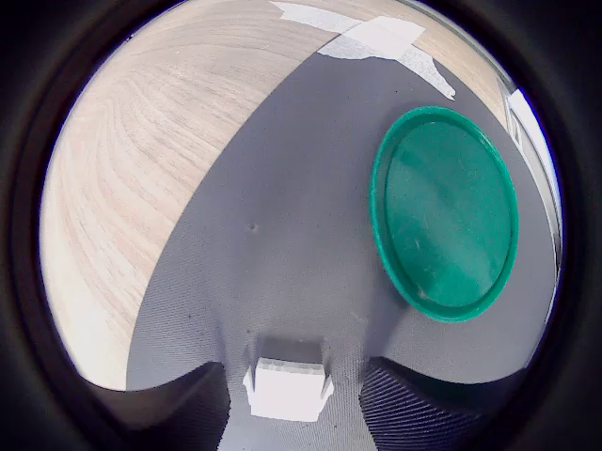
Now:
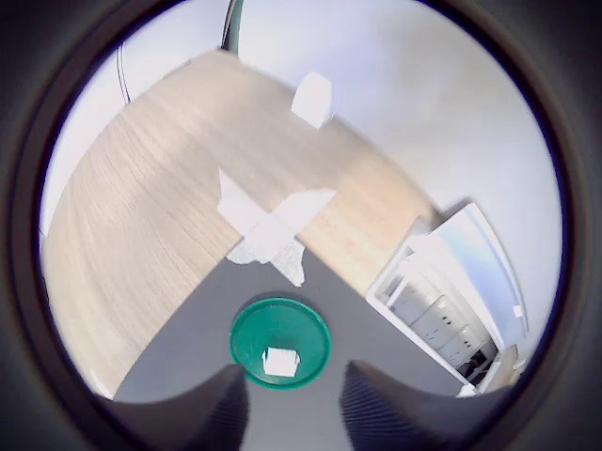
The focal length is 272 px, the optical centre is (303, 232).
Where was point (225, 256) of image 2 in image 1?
[317, 52]
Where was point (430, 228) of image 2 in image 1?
[509, 91]
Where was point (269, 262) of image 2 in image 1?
[396, 61]
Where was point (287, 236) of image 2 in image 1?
[402, 41]
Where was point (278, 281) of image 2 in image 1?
[422, 88]
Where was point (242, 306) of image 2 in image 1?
[377, 127]
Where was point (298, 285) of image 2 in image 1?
[449, 98]
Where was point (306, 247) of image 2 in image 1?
[432, 58]
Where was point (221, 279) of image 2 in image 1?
[317, 82]
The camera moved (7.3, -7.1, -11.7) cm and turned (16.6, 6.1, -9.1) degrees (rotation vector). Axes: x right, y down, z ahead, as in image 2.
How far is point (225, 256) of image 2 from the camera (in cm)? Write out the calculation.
In image 1: (317, 52)
Lens distortion: too large to triangulate
Depth ≈ 22.4 cm
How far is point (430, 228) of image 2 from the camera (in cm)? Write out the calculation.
In image 1: (509, 91)
Lens distortion: too large to triangulate
Depth ≈ 26.6 cm
